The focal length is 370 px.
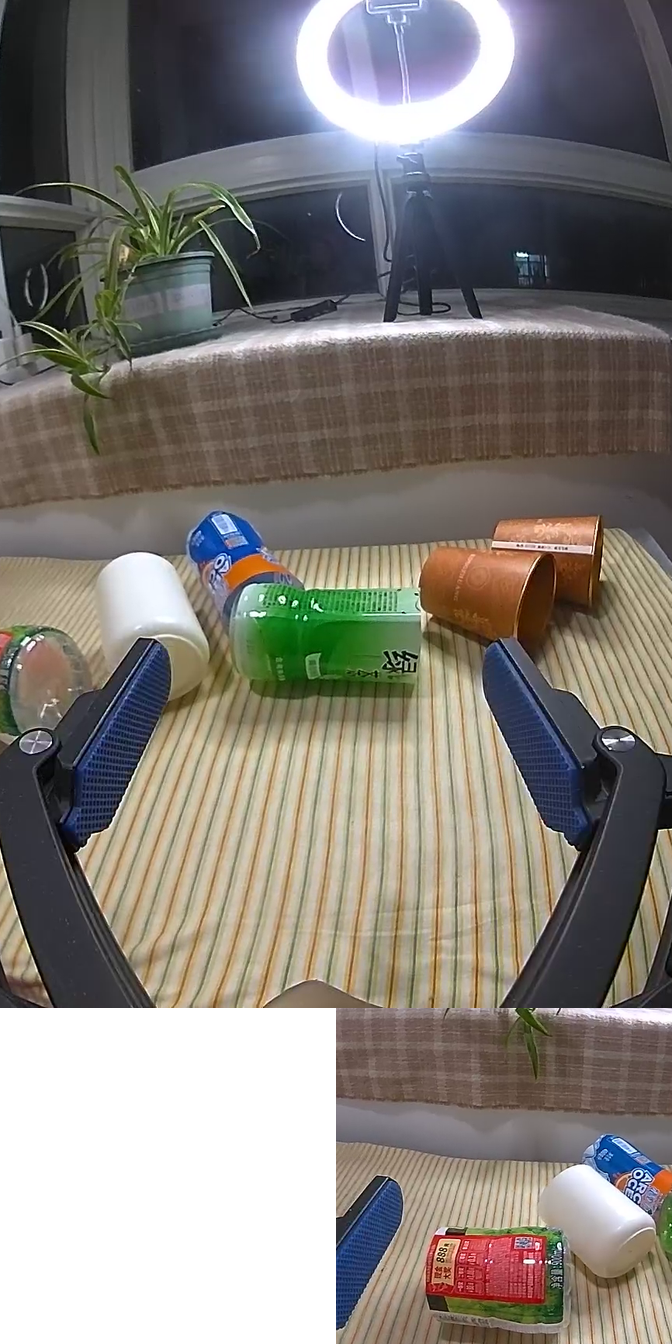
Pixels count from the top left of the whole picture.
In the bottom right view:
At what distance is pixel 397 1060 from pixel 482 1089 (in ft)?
0.39

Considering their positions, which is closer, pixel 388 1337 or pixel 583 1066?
pixel 388 1337

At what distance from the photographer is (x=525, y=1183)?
1.457 ft

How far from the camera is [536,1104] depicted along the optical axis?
472 mm

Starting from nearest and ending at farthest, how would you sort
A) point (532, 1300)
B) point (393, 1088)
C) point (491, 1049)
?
point (532, 1300)
point (491, 1049)
point (393, 1088)

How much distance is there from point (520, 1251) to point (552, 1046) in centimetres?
28.1

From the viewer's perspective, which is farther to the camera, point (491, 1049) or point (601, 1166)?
point (491, 1049)

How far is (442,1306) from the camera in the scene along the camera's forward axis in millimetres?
246

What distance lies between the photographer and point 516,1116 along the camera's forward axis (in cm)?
48.7

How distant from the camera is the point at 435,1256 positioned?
0.817ft

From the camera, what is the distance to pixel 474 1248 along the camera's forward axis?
0.828 ft

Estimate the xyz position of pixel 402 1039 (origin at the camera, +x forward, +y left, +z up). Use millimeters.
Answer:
(432, 133, 166)

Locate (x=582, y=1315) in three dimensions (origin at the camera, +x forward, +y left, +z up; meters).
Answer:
(0.288, -0.060, -0.120)

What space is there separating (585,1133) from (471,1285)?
31.4 cm

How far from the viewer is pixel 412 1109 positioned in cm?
49.3

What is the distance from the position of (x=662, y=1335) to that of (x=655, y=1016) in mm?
376

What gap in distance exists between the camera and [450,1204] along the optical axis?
0.41 m
